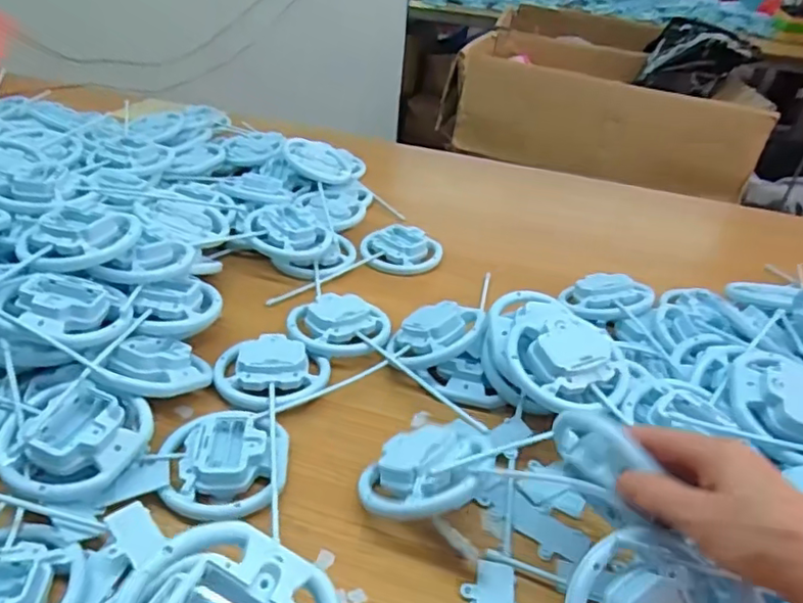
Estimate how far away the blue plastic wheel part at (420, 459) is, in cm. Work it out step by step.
Edge pixels: (358, 481), (486, 481)
Real span ≈ 9.5 cm
Span in the image = 486 − 358 = 128 px
Focal length ≈ 610 px
Distance = focal length × real span ÷ span in the image = 610 × 9.5 ÷ 128 = 45.3 cm
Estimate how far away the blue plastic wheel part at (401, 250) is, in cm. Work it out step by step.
Edge pixels: (360, 245), (443, 254)
Real span ≈ 10.8 cm
Span in the image = √((443 − 360)² + (254 − 245)²) = 83 px
Distance = focal length × real span ÷ span in the image = 610 × 10.8 ÷ 83 = 79.4 cm
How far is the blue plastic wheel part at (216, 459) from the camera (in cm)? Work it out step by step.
Edge pixels: (158, 453), (289, 453)
Real span ≈ 10.0 cm
Span in the image = 289 − 158 = 131 px
Distance = focal length × real span ÷ span in the image = 610 × 10.0 ÷ 131 = 46.6 cm
